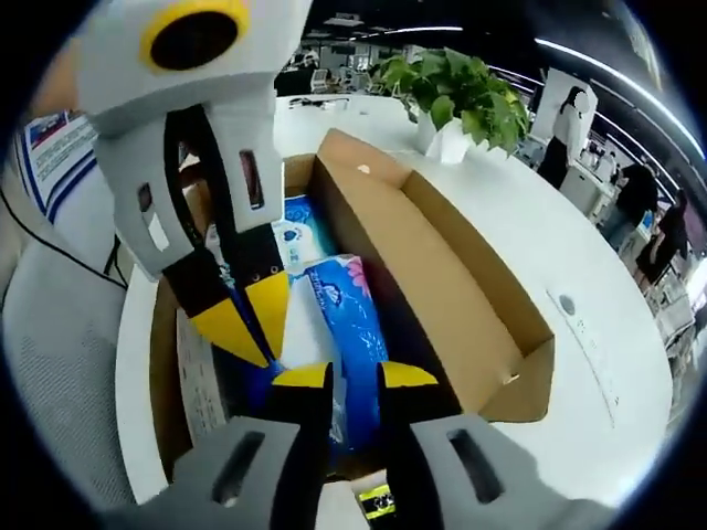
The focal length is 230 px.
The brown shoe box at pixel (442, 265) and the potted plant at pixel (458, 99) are sixteen inches apart.
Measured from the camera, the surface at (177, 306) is five inches away.
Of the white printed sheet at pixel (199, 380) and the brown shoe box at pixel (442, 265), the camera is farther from the brown shoe box.
